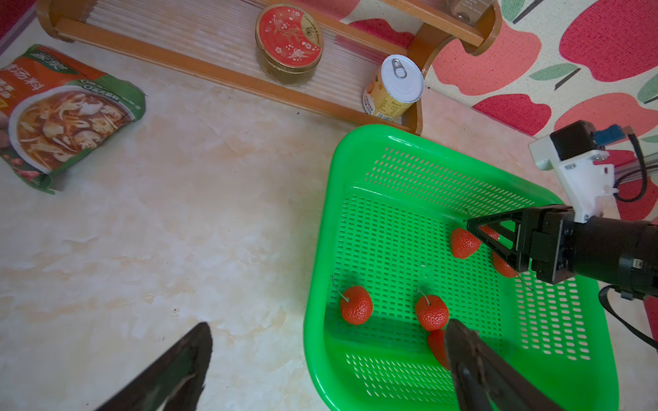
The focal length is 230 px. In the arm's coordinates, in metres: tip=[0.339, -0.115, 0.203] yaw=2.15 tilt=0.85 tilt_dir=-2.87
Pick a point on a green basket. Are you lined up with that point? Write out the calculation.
Green basket: at (405, 186)
Spot straight below the gripper: (273, 302)
Offset right in the image ≈ 0.171 m
Offset up in the image ≈ 0.141 m
Image right, in the arm's axes = (cos(yaw), sin(yaw)) = (cos(2.15), sin(2.15)) = (-0.547, 0.837)
Image up, in the arm's axes = (-sin(yaw), cos(yaw)) = (-0.837, -0.547)
Move = offset right × image right + offset up × image up = 0.171 × (-0.547, 0.837) + 0.141 × (-0.837, -0.547) = (-0.212, 0.066) m
Target = tip + move = (0.339, -0.115) + (-0.212, 0.066) = (0.127, -0.049) m
Length of the move = √((-0.212)² + 0.066²) = 0.222 m
Lined up (within 0.02 m)? 0.222 ≥ 0.02, so no
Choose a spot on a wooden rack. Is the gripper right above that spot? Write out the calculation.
Wooden rack: at (193, 36)
Spot straight below the gripper: (273, 302)
Offset right in the image ≈ -0.138 m
Offset up in the image ≈ 0.340 m
Image right, in the arm's axes = (cos(yaw), sin(yaw)) = (cos(2.15), sin(2.15)) = (-0.547, 0.837)
Image up, in the arm's axes = (-sin(yaw), cos(yaw)) = (-0.837, -0.547)
Move = offset right × image right + offset up × image up = -0.138 × (-0.547, 0.837) + 0.340 × (-0.837, -0.547) = (-0.209, -0.301) m
Target = tip + move = (0.339, -0.115) + (-0.209, -0.301) = (0.130, -0.416) m
Length of the move = √((-0.209)² + (-0.301)²) = 0.366 m
Lined up (within 0.02 m)? 0.366 ≥ 0.02, so no
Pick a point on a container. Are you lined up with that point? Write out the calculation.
Container: at (289, 35)
Spot straight below the gripper: (273, 302)
Offset right in the image ≈ -0.005 m, ignoring height (the point only appears right of the landing spot because of the viewpoint)
Offset up in the image ≈ 0.334 m
Image right, in the arm's axes = (cos(yaw), sin(yaw)) = (cos(2.15), sin(2.15)) = (-0.547, 0.837)
Image up, in the arm's axes = (-sin(yaw), cos(yaw)) = (-0.837, -0.547)
Move = offset right × image right + offset up × image up = -0.005 × (-0.547, 0.837) + 0.334 × (-0.837, -0.547) = (-0.277, -0.187) m
Target = tip + move = (0.339, -0.115) + (-0.277, -0.187) = (0.062, -0.302) m
Length of the move = √((-0.277)² + (-0.187)²) = 0.334 m
Lined up (within 0.02 m)? 0.334 ≥ 0.02, so no
